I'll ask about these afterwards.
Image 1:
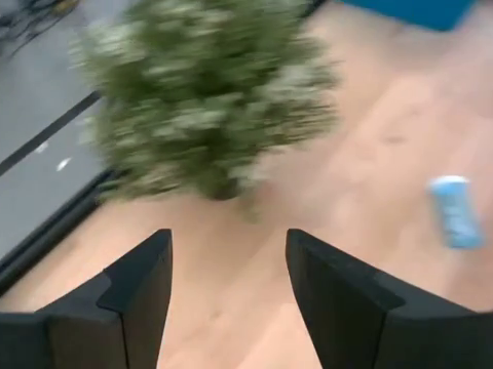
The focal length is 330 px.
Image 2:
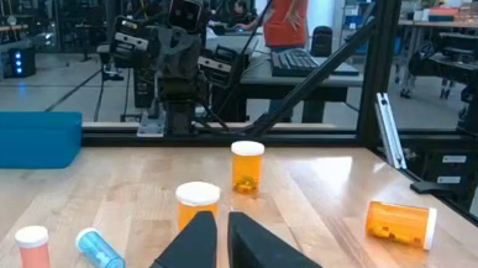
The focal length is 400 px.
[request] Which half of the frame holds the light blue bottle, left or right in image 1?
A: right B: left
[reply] A
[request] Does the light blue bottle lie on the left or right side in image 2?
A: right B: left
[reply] B
